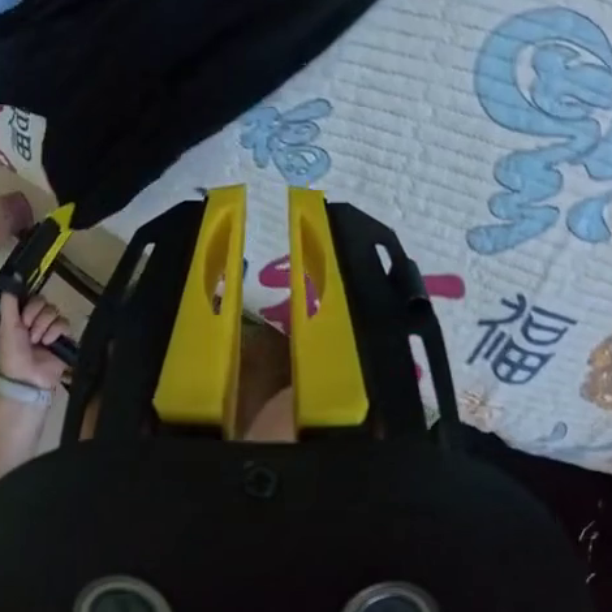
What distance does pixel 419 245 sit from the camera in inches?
9.20

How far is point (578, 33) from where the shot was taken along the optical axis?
0.120 m

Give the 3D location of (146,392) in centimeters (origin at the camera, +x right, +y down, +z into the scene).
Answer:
(-2.9, 1.8, 6.6)

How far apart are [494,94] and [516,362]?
19.4 centimetres

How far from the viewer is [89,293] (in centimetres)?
128.7

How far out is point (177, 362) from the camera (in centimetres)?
7.1

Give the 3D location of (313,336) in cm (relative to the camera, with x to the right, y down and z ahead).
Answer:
(0.2, 0.6, 7.8)

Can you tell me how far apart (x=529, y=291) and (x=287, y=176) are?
180 millimetres

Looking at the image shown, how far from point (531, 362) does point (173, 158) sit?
0.314 meters

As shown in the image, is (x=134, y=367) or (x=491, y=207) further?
(x=491, y=207)

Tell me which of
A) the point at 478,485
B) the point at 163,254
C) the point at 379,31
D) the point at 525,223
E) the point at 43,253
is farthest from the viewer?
the point at 43,253

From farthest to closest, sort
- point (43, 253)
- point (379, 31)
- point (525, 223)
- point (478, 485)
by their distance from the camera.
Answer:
point (43, 253)
point (525, 223)
point (379, 31)
point (478, 485)

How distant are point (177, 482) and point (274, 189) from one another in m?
0.220

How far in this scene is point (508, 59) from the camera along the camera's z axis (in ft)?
0.468

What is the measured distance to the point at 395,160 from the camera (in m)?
0.203

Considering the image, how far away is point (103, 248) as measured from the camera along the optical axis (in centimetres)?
116.0

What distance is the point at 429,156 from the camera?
0.637 feet

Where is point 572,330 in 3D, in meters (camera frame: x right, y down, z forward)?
(0.186, 0.028, 0.227)

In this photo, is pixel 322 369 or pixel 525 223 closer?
pixel 322 369

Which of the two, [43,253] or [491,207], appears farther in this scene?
[43,253]

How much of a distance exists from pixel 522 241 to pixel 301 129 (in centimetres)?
15.5

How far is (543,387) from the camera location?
26.8 cm

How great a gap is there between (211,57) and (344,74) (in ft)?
0.281
